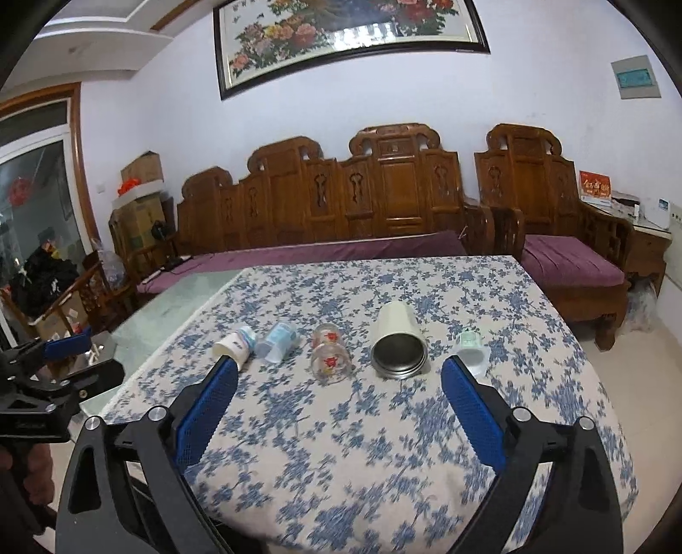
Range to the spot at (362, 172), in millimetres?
1405 mm
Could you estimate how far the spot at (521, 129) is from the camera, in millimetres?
1030 mm
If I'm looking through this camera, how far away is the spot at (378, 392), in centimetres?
38.6 cm
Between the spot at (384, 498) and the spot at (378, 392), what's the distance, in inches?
7.0 in
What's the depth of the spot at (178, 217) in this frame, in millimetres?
1863 mm
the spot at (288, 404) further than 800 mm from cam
no
